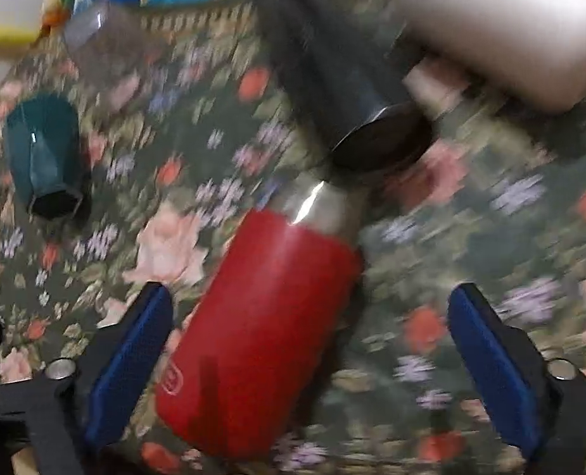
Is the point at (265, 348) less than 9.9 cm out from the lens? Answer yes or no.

no

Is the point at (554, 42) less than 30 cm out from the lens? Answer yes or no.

yes

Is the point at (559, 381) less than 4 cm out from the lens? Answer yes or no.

no

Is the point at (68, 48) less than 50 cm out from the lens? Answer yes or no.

yes

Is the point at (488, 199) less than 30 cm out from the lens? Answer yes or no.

yes

